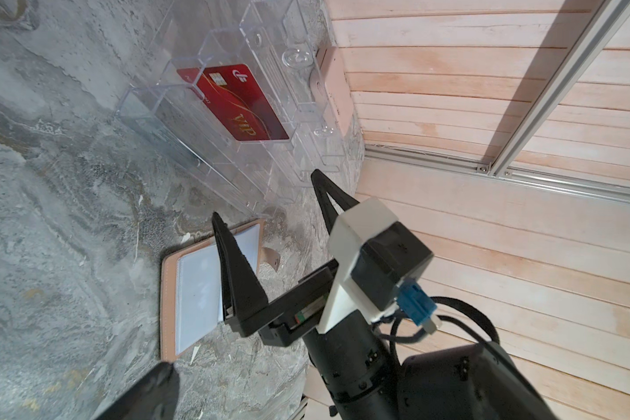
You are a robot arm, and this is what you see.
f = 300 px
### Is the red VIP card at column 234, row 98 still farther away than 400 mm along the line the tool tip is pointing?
no

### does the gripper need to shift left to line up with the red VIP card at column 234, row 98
yes

